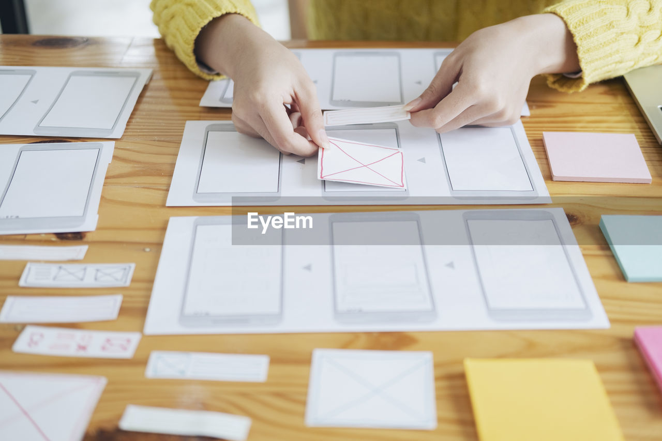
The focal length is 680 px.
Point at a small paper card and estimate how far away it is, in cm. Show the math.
Pixel: (185, 422)
Edge pixels: (122, 416), (249, 428)
Apparent size = √((249 − 122)² + (428 − 416)²) = 128 px
Actual size ≈ 7.1 cm
Depth = focal length × actual size / apparent size = 680 × 7.1 / 128 = 37.7 cm
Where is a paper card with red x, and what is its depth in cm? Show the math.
Pixel: (361, 164)
Edge pixels: (318, 157), (404, 170)
Apparent size = √((404 − 318)² + (170 − 157)²) = 87 px
Actual size ≈ 6.6 cm
Depth = focal length × actual size / apparent size = 680 × 6.6 / 87 = 51.6 cm
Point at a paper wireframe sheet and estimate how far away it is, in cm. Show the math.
Pixel: (376, 275)
Edge pixels: (154, 281), (588, 271)
Apparent size = √((588 − 154)² + (281 − 271)²) = 434 px
Actual size ≈ 28.3 cm
Depth = focal length × actual size / apparent size = 680 × 28.3 / 434 = 44.3 cm
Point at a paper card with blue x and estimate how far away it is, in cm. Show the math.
Pixel: (372, 390)
Edge pixels: (309, 387), (434, 391)
Apparent size = √((434 − 309)² + (391 − 387)²) = 125 px
Actual size ≈ 7.3 cm
Depth = focal length × actual size / apparent size = 680 × 7.3 / 125 = 39.7 cm
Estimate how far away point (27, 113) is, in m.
0.568
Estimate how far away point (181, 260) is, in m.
0.452
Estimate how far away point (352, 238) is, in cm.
46.6
